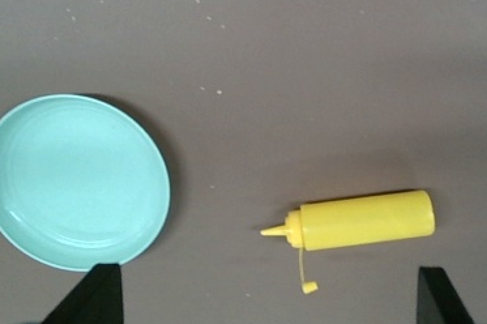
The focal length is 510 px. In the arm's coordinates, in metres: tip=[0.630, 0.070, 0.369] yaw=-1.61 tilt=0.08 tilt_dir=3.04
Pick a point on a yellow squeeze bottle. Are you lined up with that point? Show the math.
Yellow squeeze bottle: at (359, 221)
Where the gripper would land: (296, 81)
Offset right in the image ≈ 0.064 m
Offset up in the image ≈ -0.141 m
Image right, in the arm's axes = (cos(yaw), sin(yaw)) = (cos(-1.61), sin(-1.61)) = (-0.039, -0.999)
Image up, in the arm's axes = (-sin(yaw), cos(yaw)) = (0.999, -0.039)
Move = offset right · image right + offset up · image up = 0.064 · (-0.039, -0.999) + (-0.141) · (0.999, -0.039) = (-0.143, -0.058) m
Goal = tip + move = (0.630, 0.070) + (-0.143, -0.058) = (0.487, 0.012) m
Distance to move = √((-0.143)² + (-0.058)²) = 0.154 m
Lined up (within 0.02 m)? 0.154 ≥ 0.02, so no
